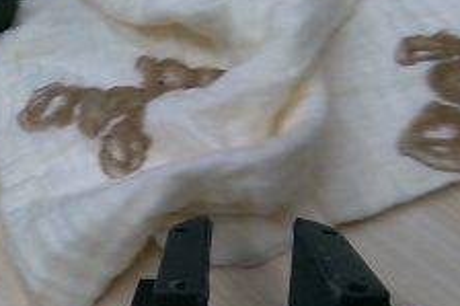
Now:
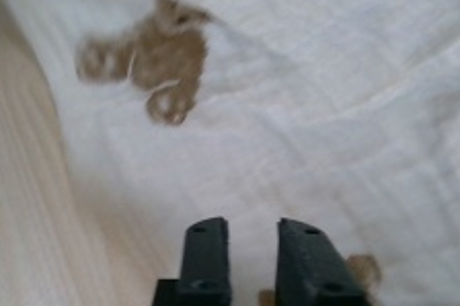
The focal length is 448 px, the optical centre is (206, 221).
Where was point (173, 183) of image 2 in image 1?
[12, 298]
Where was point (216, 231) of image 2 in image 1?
on the gripper
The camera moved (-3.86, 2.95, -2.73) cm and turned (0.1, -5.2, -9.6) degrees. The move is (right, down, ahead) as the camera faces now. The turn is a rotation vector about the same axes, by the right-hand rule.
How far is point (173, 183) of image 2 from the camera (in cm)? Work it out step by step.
Match in image 1: (12, 298)
Lens distortion: small
Corrected for the turn = (12, 298) rotated by (-0.1, 5.2, 9.6) degrees = (49, 267)
Disparity in x = 49 - 173 = -124 px
Pixels from centre = 49 - 206 = -157 px
Depth = (focal length * move right - pixels from centre * move ahead) / disparity = (448 * (-3.86) - (-157) * (-2.73)) / (-124) = (-1729.28 - 428.61) / (-124) = -2157.89 / (-124) = 17.4 cm
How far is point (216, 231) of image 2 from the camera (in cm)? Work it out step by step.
Match in image 1: it moves with the camera, so can't triangulate
Depth ≈ 9.6 cm
